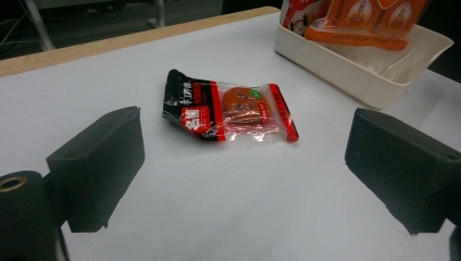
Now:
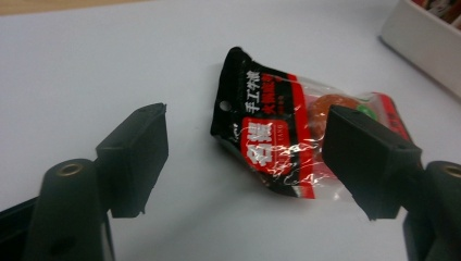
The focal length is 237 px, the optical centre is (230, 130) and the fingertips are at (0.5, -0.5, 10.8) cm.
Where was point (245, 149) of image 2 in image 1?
[184, 123]
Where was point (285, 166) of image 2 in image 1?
[208, 128]
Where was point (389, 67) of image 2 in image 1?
[281, 68]
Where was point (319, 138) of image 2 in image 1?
[227, 112]
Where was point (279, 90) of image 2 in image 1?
[204, 90]
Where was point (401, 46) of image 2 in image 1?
[287, 54]
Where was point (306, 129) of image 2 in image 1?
[219, 109]
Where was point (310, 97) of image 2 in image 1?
[222, 91]
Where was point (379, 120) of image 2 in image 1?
[266, 97]
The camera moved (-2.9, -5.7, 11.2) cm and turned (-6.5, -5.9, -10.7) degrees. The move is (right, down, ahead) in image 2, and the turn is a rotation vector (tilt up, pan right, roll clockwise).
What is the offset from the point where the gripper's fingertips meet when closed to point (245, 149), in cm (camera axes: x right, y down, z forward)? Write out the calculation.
Same point in image 1: (184, 123)
Lens distortion: small
Without the rotation = (184, 123) rotated by (6.5, 5.9, 10.7) degrees = (213, 90)
Shift in y = 90 − 149 = -59 px
Pixels from centre = 90 − 130 = -40 px
Depth = (focal length × move down − pixels from centre × move ahead) ÷ shift = (237 × (-5.7) − (-40) × 11.2) ÷ (-59) = (-1350.9 − (-448)) ÷ (-59) = -902.9 ÷ (-59) = 15.3 cm
Right of the camera = (x − centre x) × depth ÷ focal length = (245 − 230) × 15.3 ÷ 237 = 1.0 cm
Down from the camera = (y − centre y) × depth ÷ focal length = (149 − 130) × 15.3 ÷ 237 = 1.2 cm
From the fingertips = (right, down, depth) − fingertips = (1.0, 1.2, 15.3) − (0.5, -0.5, 10.8) = (0.5, 1.7, 4.5) cm
Between the fingers? no
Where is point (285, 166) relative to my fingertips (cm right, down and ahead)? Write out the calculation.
Same point in image 1: (208, 128)
Lens distortion: small
Without the rotation = (208, 128) rotated by (6.5, 5.9, 10.7) degrees = (236, 99)
Shift in y = 99 − 166 = -67 px
Pixels from centre = 99 − 130 = -31 px
Depth = (focal length × move down − pixels from centre × move ahead) ÷ shift = (237 × (-5.7) − (-31) × 11.2) ÷ (-67) = (-1350.9 − (-347.2)) ÷ (-67) = -1003.7 ÷ (-67) = 15.0 cm
Right of the camera = (x − centre x) × depth ÷ focal length = (285 − 230) × 15.0 ÷ 237 = 3.5 cm
Down from the camera = (y − centre y) × depth ÷ focal length = (166 − 130) × 15.0 ÷ 237 = 2.3 cm
From the fingertips = (right, down, depth) − fingertips = (3.5, 2.3, 15.0) − (0.5, -0.5, 10.8) = (3.0, 2.8, 4.2) cm
Between the fingers? no
